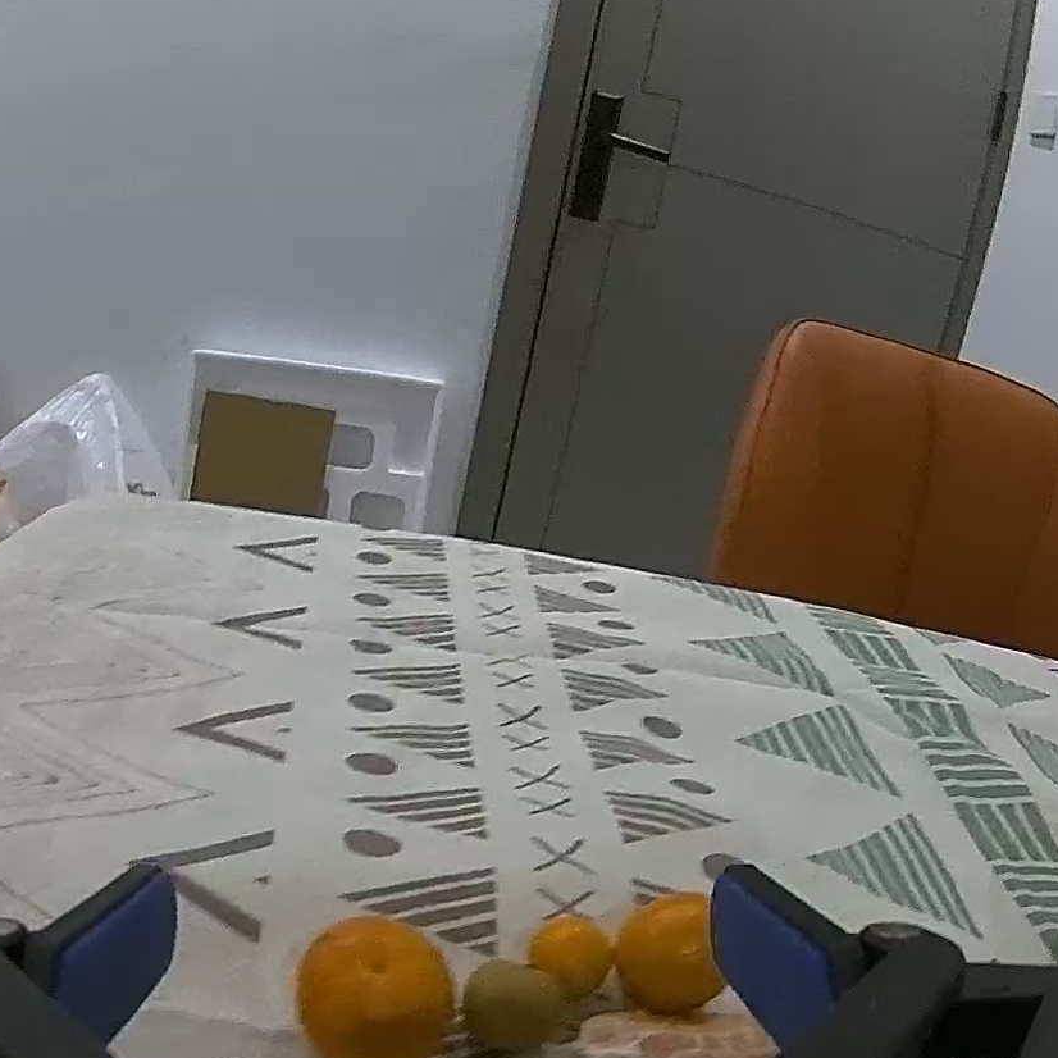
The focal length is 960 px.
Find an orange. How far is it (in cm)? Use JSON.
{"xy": [375, 1002], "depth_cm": 21.9}
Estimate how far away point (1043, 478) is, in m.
0.78
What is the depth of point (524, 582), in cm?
51.2
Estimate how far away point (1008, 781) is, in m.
0.41
